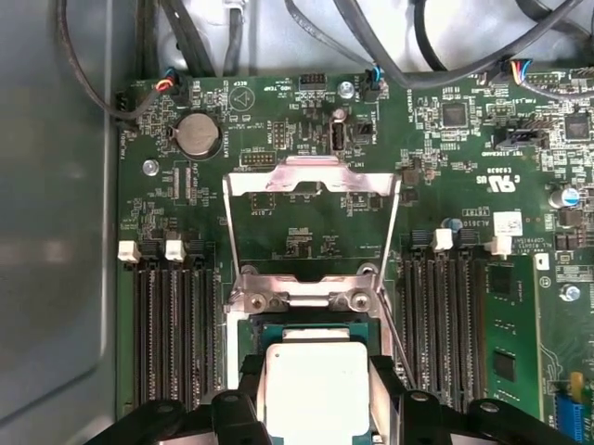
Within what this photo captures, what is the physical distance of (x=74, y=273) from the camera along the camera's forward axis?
146 millimetres

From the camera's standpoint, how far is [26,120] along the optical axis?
0.122 meters

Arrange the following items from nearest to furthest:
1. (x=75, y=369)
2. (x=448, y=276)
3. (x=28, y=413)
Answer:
(x=28, y=413) < (x=75, y=369) < (x=448, y=276)

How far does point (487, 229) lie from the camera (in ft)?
0.564

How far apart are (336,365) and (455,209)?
9.0 centimetres

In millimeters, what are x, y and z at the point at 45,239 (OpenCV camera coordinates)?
(-89, 5, 130)

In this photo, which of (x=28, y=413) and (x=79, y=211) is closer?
(x=28, y=413)

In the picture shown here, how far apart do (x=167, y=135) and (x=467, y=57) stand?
15.8cm

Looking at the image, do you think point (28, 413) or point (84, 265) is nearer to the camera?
point (28, 413)

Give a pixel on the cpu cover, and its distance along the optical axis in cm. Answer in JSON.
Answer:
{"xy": [311, 177], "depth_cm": 12.7}

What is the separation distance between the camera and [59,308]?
0.137m

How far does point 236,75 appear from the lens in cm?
19.5

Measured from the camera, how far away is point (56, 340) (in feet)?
0.439

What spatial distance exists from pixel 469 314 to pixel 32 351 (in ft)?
0.566

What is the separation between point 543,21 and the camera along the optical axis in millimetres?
162

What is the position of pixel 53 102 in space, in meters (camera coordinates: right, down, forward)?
(-0.089, -0.046, 0.135)

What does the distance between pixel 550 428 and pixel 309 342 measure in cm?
8.7

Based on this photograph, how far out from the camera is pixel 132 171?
17.6 centimetres
